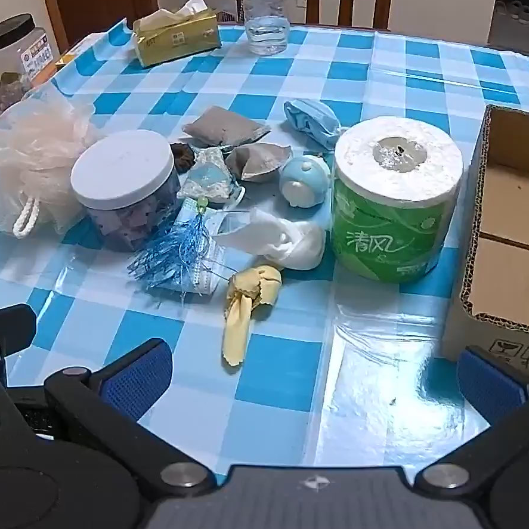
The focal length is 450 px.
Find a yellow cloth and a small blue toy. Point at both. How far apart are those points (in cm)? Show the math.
Yellow cloth: pixel (247, 300), depth ≈ 32.9 cm
Small blue toy: pixel (305, 183), depth ≈ 38.5 cm
Offset across the image ≈ 10.3 cm
Depth offset = 38.5 − 32.9 = 5.6 cm
Distance = √(offset across the image² + depth offset²) = √(10.3² + 5.6²) = 11.7 cm
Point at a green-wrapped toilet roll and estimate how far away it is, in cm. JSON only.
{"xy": [394, 201], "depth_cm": 28.8}
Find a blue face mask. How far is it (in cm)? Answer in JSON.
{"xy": [314, 117], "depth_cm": 45.1}
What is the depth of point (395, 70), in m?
0.595
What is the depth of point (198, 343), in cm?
32.3
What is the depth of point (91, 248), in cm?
38.2
